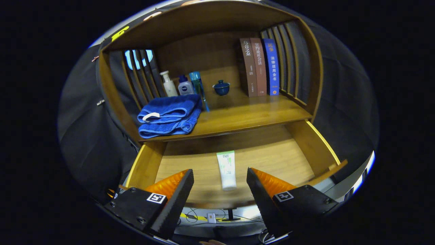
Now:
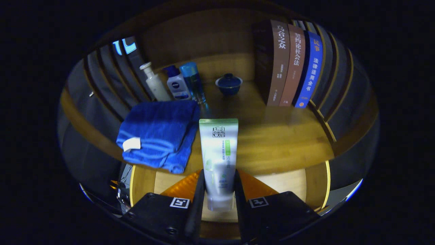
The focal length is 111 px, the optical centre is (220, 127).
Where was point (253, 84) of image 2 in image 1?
[239, 89]
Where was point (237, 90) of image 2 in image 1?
[227, 90]
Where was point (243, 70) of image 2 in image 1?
[231, 79]
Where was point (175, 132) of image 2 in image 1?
[188, 105]
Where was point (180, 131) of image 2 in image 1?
[191, 105]
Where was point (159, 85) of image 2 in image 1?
[173, 87]
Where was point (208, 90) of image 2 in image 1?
[208, 95]
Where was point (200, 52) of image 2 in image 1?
[200, 68]
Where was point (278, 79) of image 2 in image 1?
[251, 76]
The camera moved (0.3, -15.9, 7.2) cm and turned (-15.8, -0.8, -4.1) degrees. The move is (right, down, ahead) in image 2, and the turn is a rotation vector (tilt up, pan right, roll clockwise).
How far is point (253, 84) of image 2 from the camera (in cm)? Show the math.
In image 1: (239, 89)
Lens distortion: too large to triangulate
Depth ≈ 34.4 cm
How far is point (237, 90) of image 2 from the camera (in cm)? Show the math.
In image 1: (227, 90)
Lens distortion: too large to triangulate
Depth ≈ 28.9 cm
